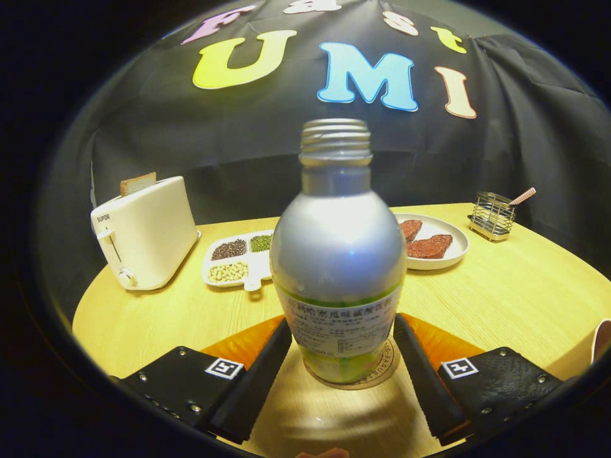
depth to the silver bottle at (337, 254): 7.1 cm
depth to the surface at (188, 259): 35.4 cm
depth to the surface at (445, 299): 20.2 cm
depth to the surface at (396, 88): 47.6 cm
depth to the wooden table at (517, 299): 15.6 cm
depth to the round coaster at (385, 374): 12.3 cm
